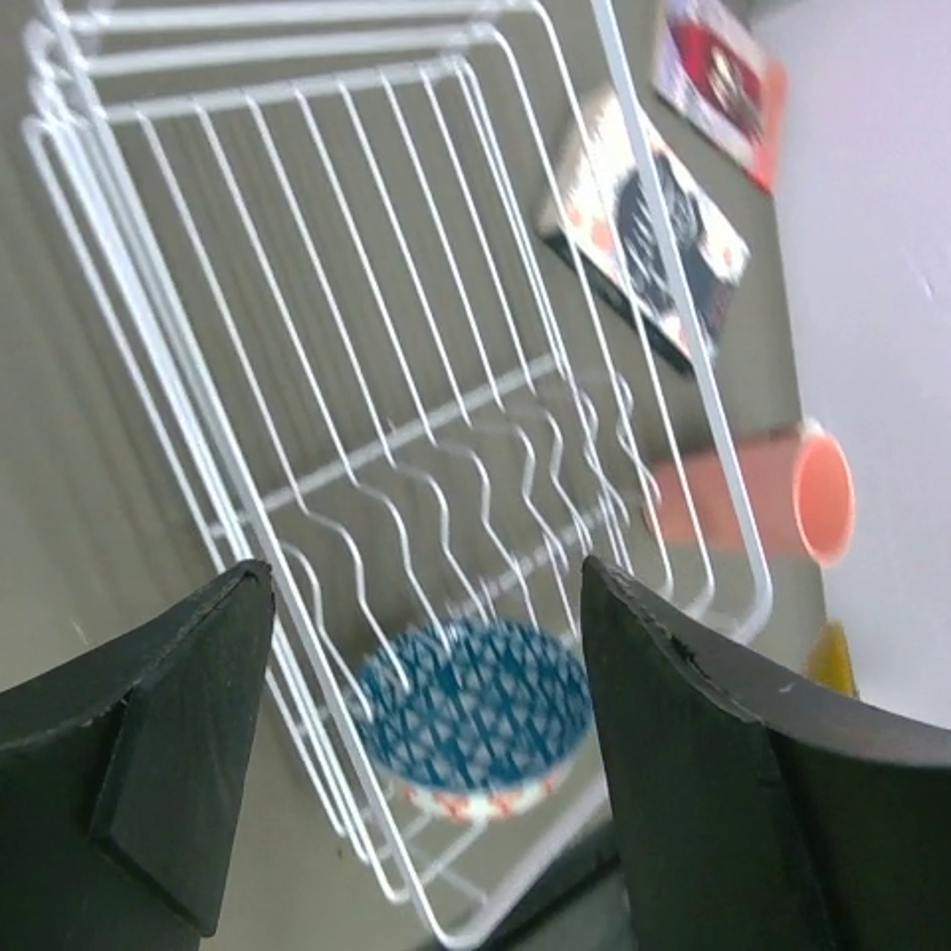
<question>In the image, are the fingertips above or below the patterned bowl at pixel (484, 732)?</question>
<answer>above</answer>
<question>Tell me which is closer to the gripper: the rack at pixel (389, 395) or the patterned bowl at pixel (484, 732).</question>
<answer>patterned bowl</answer>
